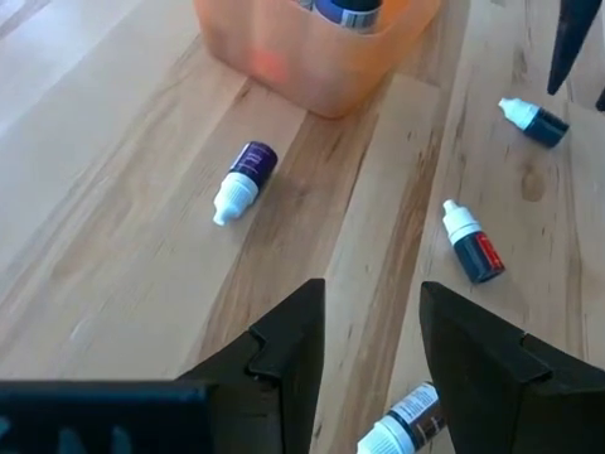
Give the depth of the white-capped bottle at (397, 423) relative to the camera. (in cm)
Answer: about 16.1 cm
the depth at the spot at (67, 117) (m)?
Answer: about 0.233 m
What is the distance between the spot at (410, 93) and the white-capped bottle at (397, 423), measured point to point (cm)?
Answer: about 21.4 cm
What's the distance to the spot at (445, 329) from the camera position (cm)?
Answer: about 8.5 cm
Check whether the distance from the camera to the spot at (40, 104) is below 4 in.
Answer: no
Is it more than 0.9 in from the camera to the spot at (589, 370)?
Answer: yes
